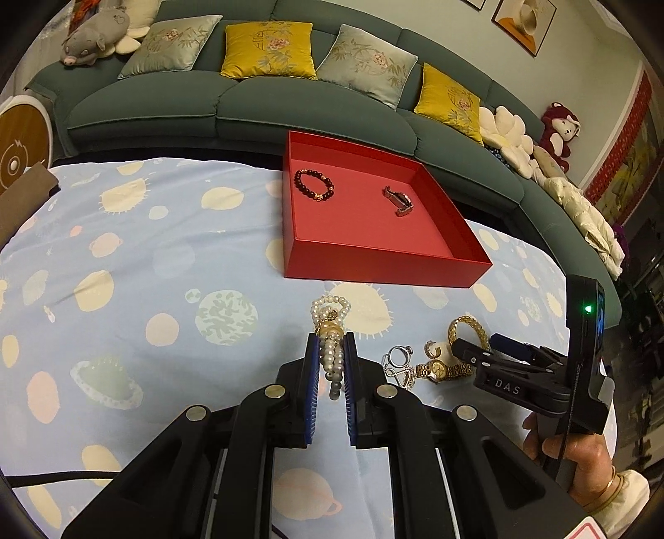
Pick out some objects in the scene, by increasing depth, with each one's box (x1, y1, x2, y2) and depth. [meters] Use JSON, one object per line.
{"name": "red box", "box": [283, 131, 492, 288], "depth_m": 0.301}
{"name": "yellow pillow", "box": [414, 63, 484, 146], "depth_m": 0.976}

